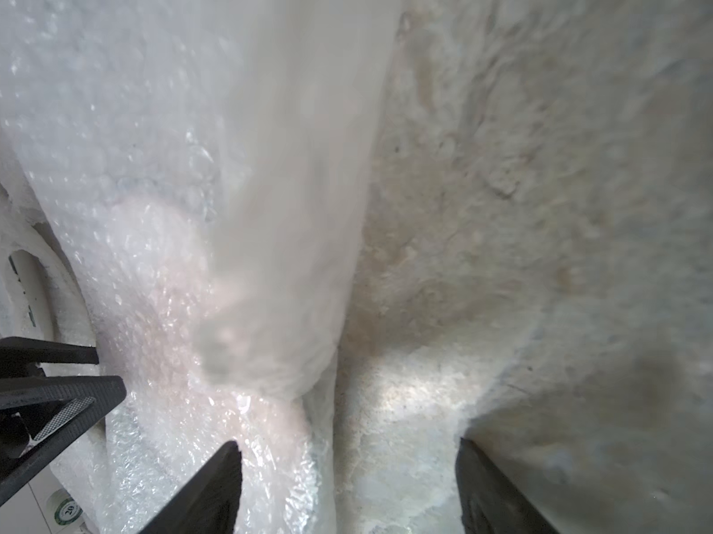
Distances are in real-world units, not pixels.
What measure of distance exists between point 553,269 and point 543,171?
0.83 inches

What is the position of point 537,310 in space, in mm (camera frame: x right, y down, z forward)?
(45, 10, 75)

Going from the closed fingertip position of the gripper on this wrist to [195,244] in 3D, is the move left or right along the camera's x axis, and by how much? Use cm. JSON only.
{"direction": "left", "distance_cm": 6.0}

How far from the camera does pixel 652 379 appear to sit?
6.7cm

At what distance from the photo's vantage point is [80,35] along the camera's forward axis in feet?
0.32

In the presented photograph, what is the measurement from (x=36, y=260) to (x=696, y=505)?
0.42m

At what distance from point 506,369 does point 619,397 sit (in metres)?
0.02

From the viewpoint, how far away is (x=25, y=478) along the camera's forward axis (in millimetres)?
162

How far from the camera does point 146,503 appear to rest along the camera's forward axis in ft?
0.78

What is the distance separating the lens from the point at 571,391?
0.07 metres

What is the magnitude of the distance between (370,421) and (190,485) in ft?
0.20

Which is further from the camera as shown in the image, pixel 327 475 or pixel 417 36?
pixel 327 475

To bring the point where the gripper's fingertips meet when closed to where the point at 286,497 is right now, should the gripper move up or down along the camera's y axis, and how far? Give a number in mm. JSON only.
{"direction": "down", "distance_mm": 49}

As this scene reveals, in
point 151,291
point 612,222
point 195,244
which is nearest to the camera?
point 612,222

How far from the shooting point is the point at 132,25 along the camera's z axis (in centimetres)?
8.9

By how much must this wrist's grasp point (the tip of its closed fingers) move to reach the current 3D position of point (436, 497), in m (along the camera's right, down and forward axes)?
(0.030, 0.023, 0.010)

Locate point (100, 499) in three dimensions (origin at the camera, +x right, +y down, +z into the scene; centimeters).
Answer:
(-27.0, 22.8, 30.2)

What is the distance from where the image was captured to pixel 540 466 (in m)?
0.08

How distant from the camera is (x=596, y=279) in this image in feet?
0.22

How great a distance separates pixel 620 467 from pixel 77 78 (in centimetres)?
19.8

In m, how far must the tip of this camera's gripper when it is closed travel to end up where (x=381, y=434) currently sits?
0.02

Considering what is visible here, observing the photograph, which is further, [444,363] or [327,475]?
[327,475]

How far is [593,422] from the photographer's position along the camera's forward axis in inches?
2.92

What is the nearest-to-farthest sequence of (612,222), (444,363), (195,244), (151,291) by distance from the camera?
(612,222) → (444,363) → (195,244) → (151,291)

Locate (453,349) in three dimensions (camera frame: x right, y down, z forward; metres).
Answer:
(0.028, 0.023, 0.089)

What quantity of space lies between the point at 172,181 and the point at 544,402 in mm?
133
